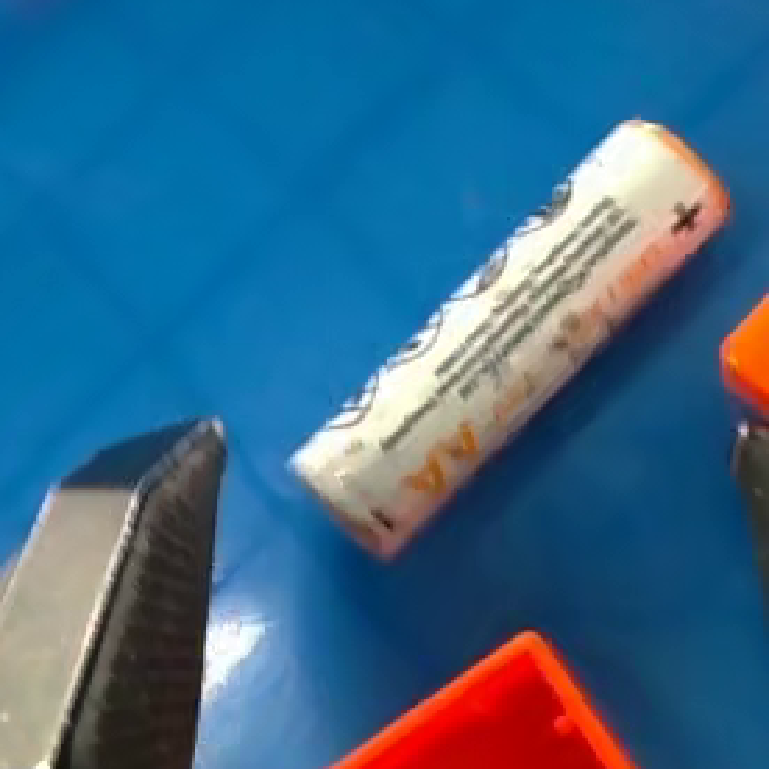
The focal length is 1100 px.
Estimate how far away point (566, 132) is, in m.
0.135
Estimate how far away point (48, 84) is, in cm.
16.6
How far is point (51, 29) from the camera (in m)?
0.169
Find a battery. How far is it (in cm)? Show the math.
Pixel: (642, 204)
Opposite edges: (336, 513), (692, 152)
Size in pixels = √((692 - 336)² + (513 - 152)²) = 507 px
Actual size ≈ 5.3 cm
Depth = focal length · actual size / size in pixels = 1100 · 5.3 / 507 = 11.5 cm
